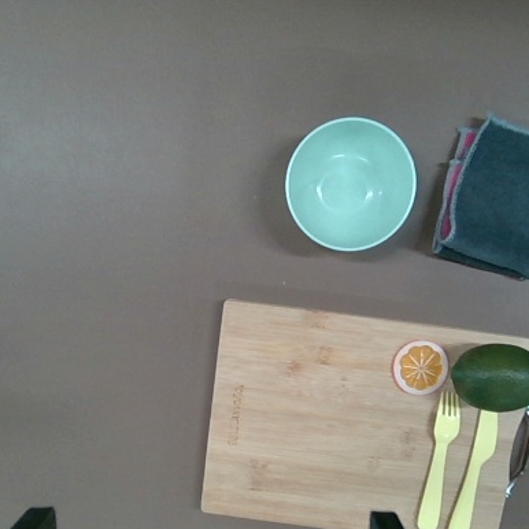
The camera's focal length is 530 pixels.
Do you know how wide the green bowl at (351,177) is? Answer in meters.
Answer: 0.120
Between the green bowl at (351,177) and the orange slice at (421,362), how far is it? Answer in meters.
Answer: 0.201
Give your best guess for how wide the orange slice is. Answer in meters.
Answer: 0.056
